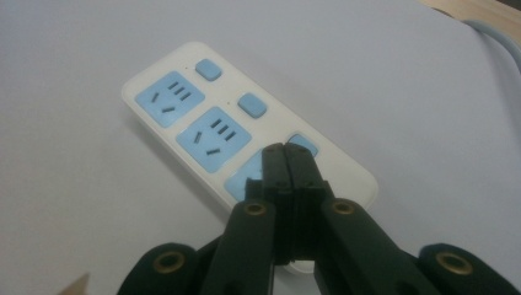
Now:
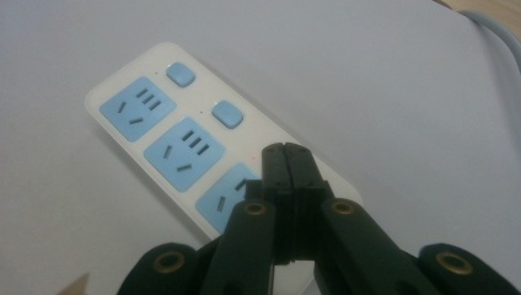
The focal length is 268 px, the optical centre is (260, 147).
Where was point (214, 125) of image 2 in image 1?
[240, 115]
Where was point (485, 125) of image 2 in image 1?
[490, 124]
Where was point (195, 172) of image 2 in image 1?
[224, 156]
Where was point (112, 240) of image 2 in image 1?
[141, 220]
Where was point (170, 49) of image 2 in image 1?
[198, 48]
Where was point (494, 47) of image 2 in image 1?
[496, 53]
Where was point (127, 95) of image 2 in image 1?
[159, 87]
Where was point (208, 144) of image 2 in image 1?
[235, 131]
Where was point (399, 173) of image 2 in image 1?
[410, 166]
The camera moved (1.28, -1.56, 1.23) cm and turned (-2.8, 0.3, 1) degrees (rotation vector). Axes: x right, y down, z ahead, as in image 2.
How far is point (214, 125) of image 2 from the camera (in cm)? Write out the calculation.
Match in image 1: (240, 115)
Lens distortion: small
Corrected for the turn = (240, 115) rotated by (2.8, -0.3, -1) degrees = (238, 102)
Shift in x = 238 - 214 = 24 px
Pixels from centre = 238 - 260 = -22 px
Depth = (focal length * move right - pixels from centre * move ahead) / shift = (268 * 1.28 - (-22) * 1.23) / 24 = (343.04 - (-27.06)) / 24 = 370.1 / 24 = 15.4 cm
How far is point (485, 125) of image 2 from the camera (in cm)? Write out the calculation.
Match in image 1: (490, 124)
Lens distortion: small
Corrected for the turn = (490, 124) rotated by (2.8, -0.3, -1) degrees = (488, 107)
Shift in y = 107 - 125 = -18 px
Pixels from centre = 107 - 147 = -40 px
Depth = (focal length * move down - pixels from centre * move ahead) / shift = (268 * (-1.56) - (-40) * 1.23) / (-18) = (-418.08 - (-49.2)) / (-18) = -368.88 / (-18) = 20.5 cm
